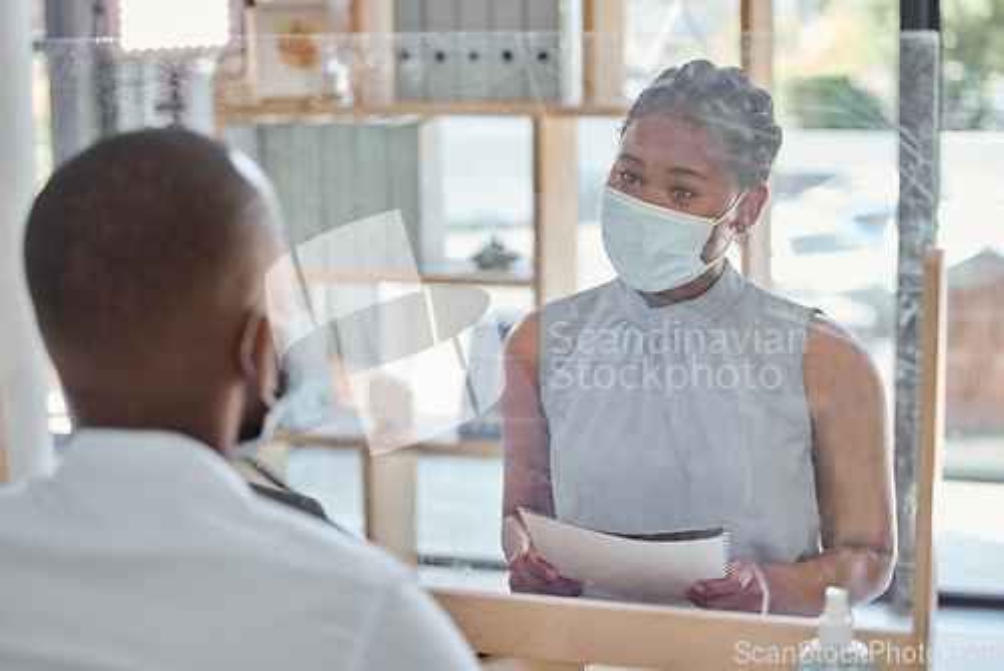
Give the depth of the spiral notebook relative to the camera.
The picture puts the spiral notebook at a depth of 2.27 m.

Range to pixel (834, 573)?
In camera coordinates, pixel (834, 573) has a depth of 2.28 m.

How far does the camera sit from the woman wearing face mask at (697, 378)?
The woman wearing face mask at (697, 378) is at a depth of 2.31 m.

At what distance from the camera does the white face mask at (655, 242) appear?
The camera is separated from the white face mask at (655, 242) by 2.30 m.

